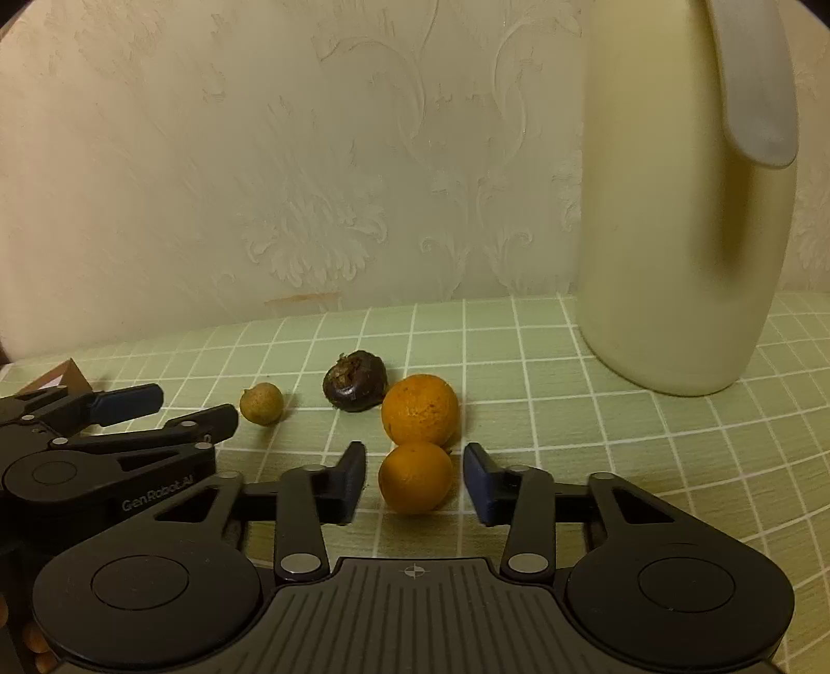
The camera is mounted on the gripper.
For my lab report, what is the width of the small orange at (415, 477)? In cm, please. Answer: ~3.3 cm
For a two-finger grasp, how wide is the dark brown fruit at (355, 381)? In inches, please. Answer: ~1.5 in
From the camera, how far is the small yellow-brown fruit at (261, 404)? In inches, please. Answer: ~8.5 in
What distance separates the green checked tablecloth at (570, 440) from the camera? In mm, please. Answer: ~184 mm
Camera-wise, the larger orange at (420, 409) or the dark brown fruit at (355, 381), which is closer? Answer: The larger orange
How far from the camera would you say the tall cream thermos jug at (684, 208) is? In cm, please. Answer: ~12.8 cm
